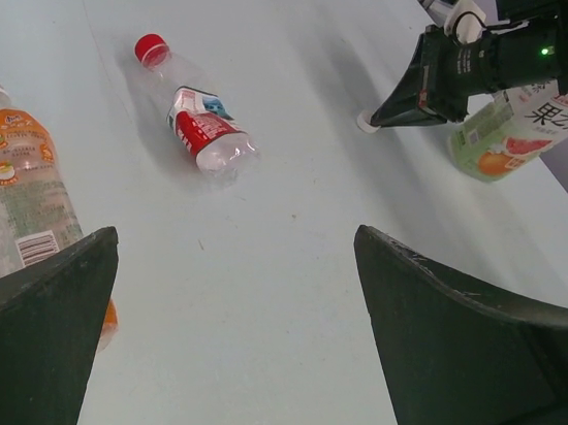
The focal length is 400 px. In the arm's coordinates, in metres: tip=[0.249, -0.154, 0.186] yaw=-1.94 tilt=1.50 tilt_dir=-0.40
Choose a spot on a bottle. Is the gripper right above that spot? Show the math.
Bottle: pixel (21, 218)
Going straight down, the gripper lands at: (147, 351)
Offset right in the image: about -0.097 m
Offset up in the image: about 0.060 m
Image right, in the arm's axes = (cos(yaw), sin(yaw)) = (cos(-1.94), sin(-1.94)) = (-0.361, -0.933)
Image up, in the arm's axes = (-sin(yaw), cos(yaw)) = (0.933, -0.361)
Move = offset right * image right + offset up * image up = -0.097 * (-0.361, -0.933) + 0.060 * (0.933, -0.361) = (0.091, 0.069) m
New position = tip + move = (0.249, -0.154) + (0.091, 0.069) = (0.340, -0.085) m
Length of the move = sqrt(0.091^2 + 0.069^2) = 0.114 m
Lined up (within 0.02 m)? 0.114 >= 0.02, so no
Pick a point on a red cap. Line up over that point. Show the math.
Red cap: pixel (151, 47)
Going straight down, the gripper lands at: (147, 351)
Offset right in the image: about -0.040 m
Offset up in the image: about 0.277 m
Image right, in the arm's axes = (cos(yaw), sin(yaw)) = (cos(-1.94), sin(-1.94)) = (-0.361, -0.933)
Image up, in the arm's axes = (-sin(yaw), cos(yaw)) = (0.933, -0.361)
Move = offset right * image right + offset up * image up = -0.040 * (-0.361, -0.933) + 0.277 * (0.933, -0.361) = (0.273, -0.063) m
New position = tip + move = (0.249, -0.154) + (0.273, -0.063) = (0.522, -0.217) m
Length of the move = sqrt(0.273^2 + (-0.063)^2) = 0.280 m
Already lined up (within 0.02 m)? 0.280 >= 0.02, so no
